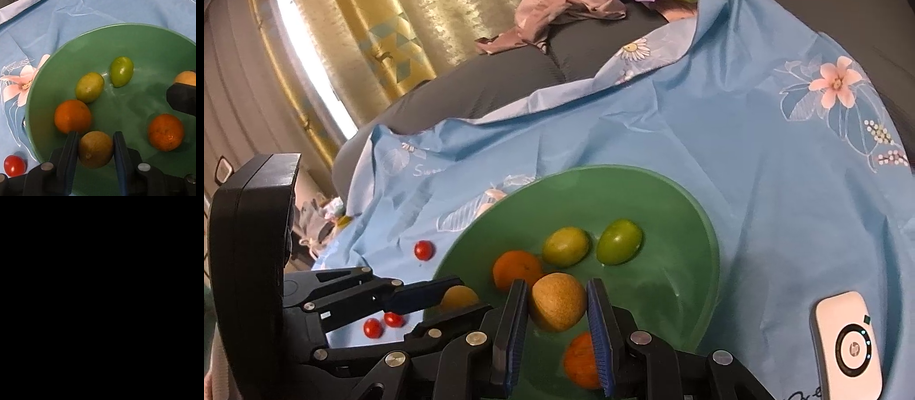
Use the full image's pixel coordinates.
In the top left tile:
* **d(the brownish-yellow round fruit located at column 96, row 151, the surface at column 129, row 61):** 0.154m
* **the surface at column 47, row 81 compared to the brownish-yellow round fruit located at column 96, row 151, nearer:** the brownish-yellow round fruit located at column 96, row 151
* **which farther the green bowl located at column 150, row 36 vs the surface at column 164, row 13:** the surface at column 164, row 13
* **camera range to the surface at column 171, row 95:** 0.096m
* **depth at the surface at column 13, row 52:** 0.316m
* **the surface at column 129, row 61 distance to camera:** 0.221m
